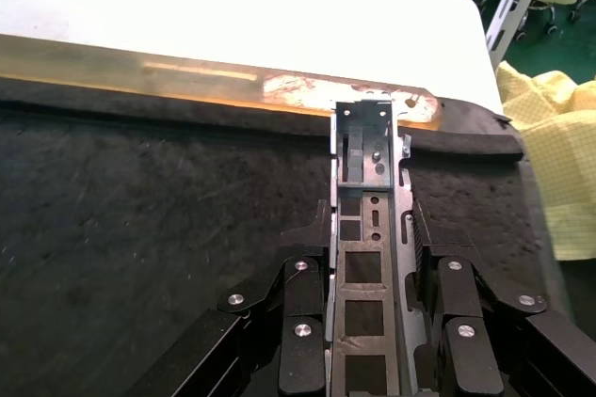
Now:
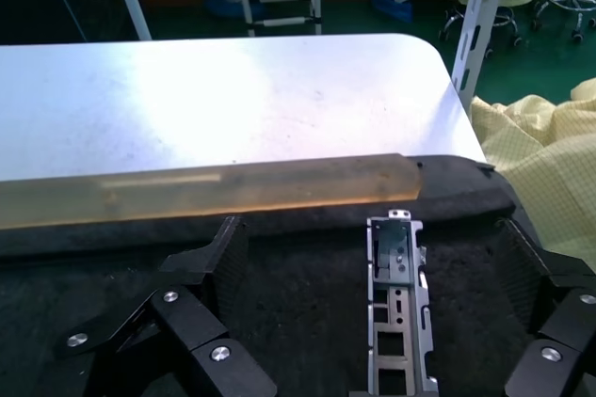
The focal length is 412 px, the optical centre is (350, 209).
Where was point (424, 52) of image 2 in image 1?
[464, 3]
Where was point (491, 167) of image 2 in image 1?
[507, 120]
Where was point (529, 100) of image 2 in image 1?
[554, 75]
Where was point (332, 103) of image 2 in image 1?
[369, 35]
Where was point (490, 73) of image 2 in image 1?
[517, 56]
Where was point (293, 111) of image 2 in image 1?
[331, 34]
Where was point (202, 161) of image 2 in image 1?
[240, 62]
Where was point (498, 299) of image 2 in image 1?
[492, 229]
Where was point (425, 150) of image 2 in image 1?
[449, 94]
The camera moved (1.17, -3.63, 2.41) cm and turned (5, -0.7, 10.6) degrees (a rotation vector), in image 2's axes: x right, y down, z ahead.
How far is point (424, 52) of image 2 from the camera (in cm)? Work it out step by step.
In image 1: (464, 3)
Lens distortion: small
Without the rotation = (464, 3) rotated by (-5, 0.7, -10.6) degrees = (430, 29)
Shift in y = 29 - 52 = -23 px
Pixels from centre = 29 - 209 = -180 px
Depth = (focal length * move down - pixels from centre * move ahead) / shift = (412 * (-3.63) - (-180) * 2.41) / (-23) = (-1495.56 - (-433.8)) / (-23) = -1061.76 / (-23) = 46.2 cm
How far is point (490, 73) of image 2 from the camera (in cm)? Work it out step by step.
In image 1: (517, 56)
Lens distortion: small
Without the rotation = (517, 56) rotated by (-5, 0.7, -10.6) degrees = (491, 67)
Shift in y = 67 - 73 = -6 px, too small to triangulate
Depth by eye: about 193.4 cm
